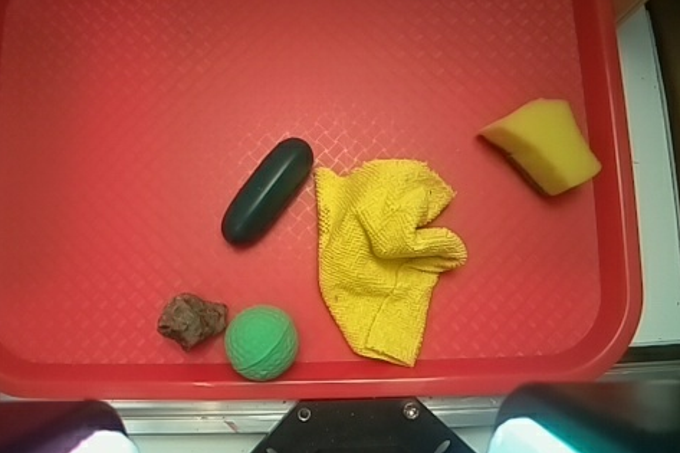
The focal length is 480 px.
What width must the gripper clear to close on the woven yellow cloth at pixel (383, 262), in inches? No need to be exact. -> approximately 3 in
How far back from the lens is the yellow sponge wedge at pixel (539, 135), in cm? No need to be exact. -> approximately 26 cm
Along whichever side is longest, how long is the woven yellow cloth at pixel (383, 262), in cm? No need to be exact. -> approximately 11 cm
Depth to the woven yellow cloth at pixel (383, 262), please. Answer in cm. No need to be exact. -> approximately 27 cm
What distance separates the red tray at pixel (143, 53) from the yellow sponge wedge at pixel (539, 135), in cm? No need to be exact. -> approximately 24 cm
